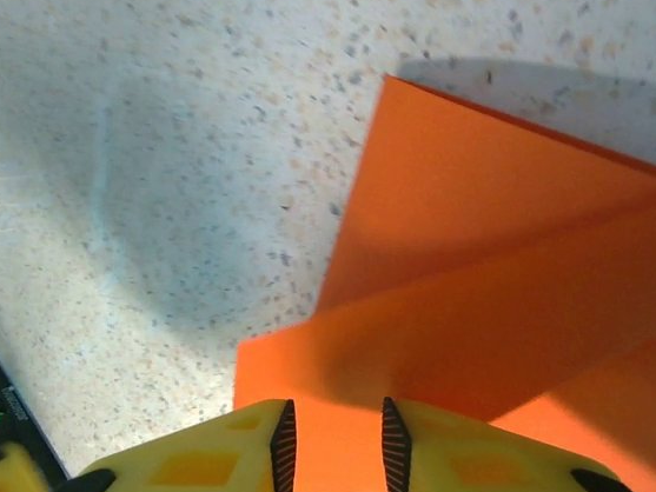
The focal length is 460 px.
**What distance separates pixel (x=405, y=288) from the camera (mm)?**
113 millimetres.

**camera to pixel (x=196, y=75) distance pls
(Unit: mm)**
163 millimetres.

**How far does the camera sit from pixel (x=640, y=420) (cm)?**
8.5 centimetres.

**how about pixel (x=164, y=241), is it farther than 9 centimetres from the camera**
Yes.

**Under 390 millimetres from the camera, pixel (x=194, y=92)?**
Yes.

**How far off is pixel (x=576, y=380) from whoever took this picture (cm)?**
9.0 centimetres.

